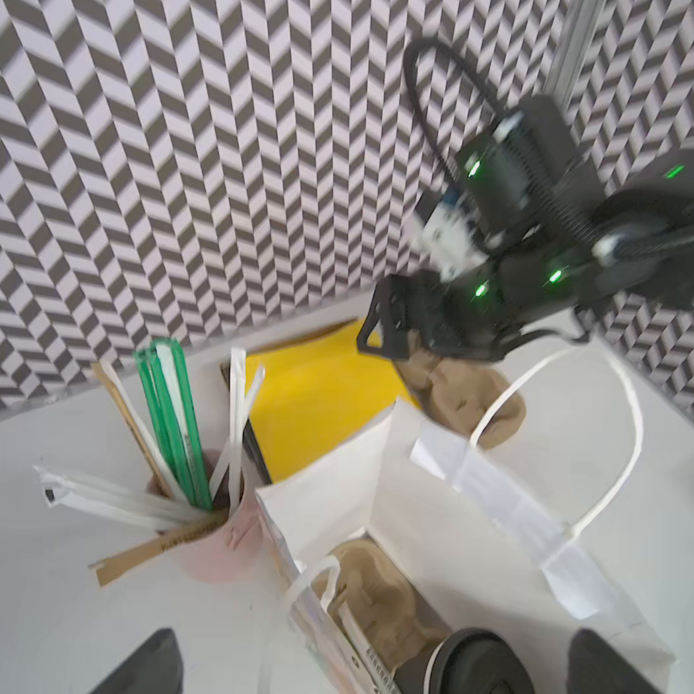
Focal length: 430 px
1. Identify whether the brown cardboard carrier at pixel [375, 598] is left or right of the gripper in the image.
right
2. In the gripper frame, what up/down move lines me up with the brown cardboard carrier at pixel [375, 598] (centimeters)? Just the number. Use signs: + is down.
28.0
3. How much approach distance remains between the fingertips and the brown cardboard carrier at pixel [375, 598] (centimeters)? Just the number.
25.3
